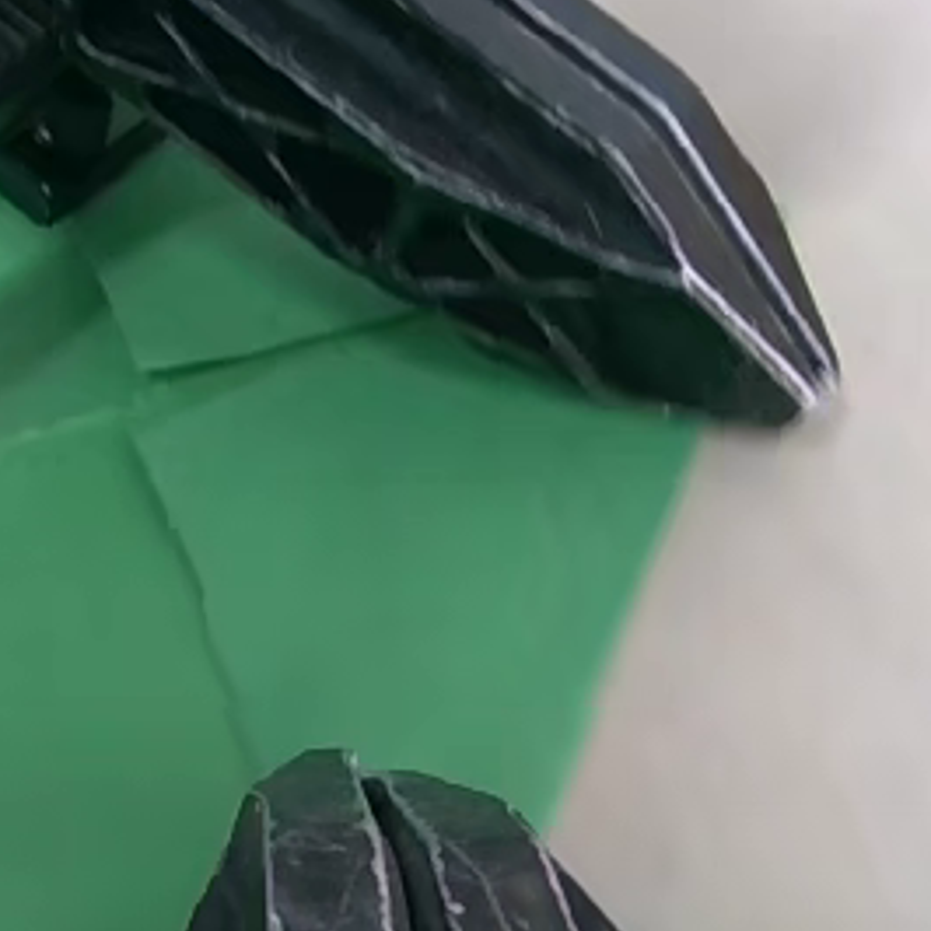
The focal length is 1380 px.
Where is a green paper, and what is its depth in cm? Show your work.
Pixel: (411, 526)
Edge pixels: (152, 474), (611, 646)
Size in pixels = sqrt((611 - 152)**2 + (646 - 474)**2) = 490 px
True size ~ 4.6 cm
Depth = focal length * true size / size in pixels = 1380 * 4.6 / 490 = 13.0 cm
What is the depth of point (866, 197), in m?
0.147
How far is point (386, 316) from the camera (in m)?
0.137
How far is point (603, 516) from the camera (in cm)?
12.4
